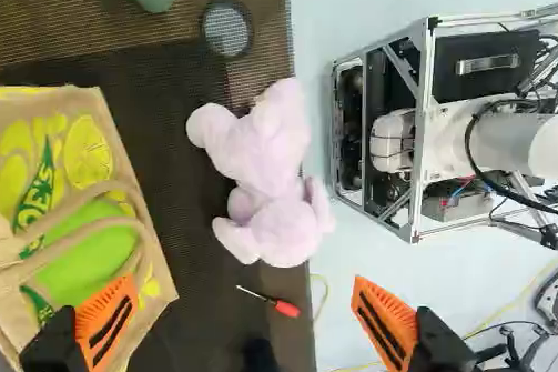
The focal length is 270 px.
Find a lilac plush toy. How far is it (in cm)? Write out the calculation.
Position in the image: (277, 222)
Edges: (245, 116), (287, 267)
Apparent size = √((287 − 245)² + (267 − 116)²) = 157 px
Actual size ≈ 23.0 cm
Depth = focal length × actual size ÷ apparent size = 270 × 23.0 ÷ 157 = 39.6 cm
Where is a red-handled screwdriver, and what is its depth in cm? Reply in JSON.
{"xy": [283, 308], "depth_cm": 63.8}
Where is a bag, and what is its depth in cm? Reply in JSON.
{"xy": [43, 197], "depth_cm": 30.6}
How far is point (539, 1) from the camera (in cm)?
111.7
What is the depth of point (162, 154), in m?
0.487
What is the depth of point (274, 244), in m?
0.392
